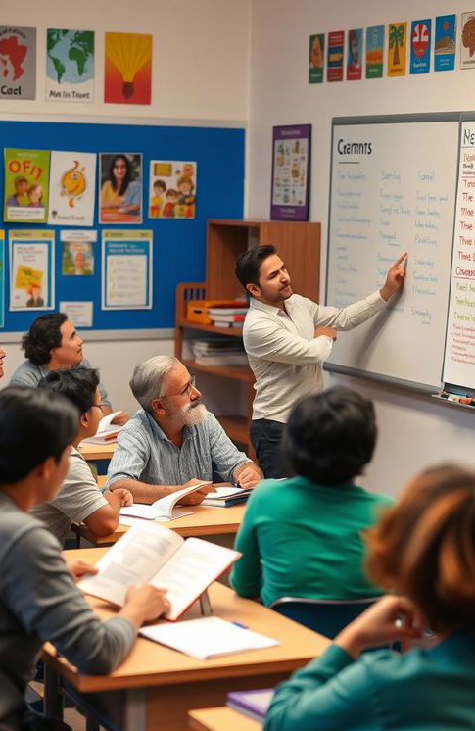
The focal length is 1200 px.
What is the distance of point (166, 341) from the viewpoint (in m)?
6.94

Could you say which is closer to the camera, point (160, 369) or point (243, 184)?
point (160, 369)

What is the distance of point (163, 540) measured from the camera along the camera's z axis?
274 cm

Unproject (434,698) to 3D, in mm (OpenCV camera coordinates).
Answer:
(282, 475, 1721)

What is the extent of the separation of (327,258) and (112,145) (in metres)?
1.41

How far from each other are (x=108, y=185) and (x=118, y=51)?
73 centimetres

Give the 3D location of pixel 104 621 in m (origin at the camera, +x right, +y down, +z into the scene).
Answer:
(-0.29, 0.55, 2.60)

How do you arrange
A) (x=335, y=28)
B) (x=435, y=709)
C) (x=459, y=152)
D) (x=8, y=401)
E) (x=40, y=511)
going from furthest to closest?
(x=335, y=28)
(x=459, y=152)
(x=40, y=511)
(x=8, y=401)
(x=435, y=709)

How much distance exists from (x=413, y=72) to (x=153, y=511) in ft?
8.62

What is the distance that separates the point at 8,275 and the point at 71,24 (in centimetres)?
140

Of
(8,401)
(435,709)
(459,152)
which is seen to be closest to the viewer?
(435,709)

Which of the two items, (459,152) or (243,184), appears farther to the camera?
(243,184)

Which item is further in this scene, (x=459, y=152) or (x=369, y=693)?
(x=459, y=152)

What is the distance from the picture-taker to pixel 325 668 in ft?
6.34

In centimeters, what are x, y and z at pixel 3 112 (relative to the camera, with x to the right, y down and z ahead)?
(-124, -134, 631)

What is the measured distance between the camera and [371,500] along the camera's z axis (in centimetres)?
263

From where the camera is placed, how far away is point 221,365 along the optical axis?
263 inches

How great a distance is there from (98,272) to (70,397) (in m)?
3.12

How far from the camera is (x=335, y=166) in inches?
238

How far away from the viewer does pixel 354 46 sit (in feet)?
19.2

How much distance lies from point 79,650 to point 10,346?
4293 millimetres

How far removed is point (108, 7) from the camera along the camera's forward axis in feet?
21.2

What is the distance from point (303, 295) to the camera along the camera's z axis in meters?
6.20
